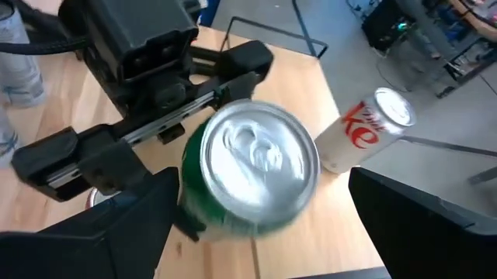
Relative to the Diet Coke can @ (371, 126), the green soda can @ (251, 163) in camera depth is closer.
If the robot picked up the green soda can @ (251, 163), it would carry it to the Diet Coke can @ (371, 126) by moving it to the right in the frame.
